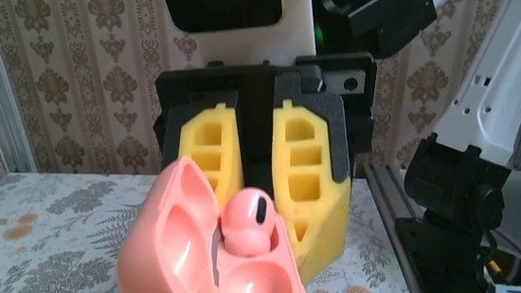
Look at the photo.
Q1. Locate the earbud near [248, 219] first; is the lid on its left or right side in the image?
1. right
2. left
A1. 2.

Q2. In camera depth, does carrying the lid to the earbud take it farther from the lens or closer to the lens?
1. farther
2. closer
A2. 1.

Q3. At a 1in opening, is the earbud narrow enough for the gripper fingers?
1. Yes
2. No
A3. 1.

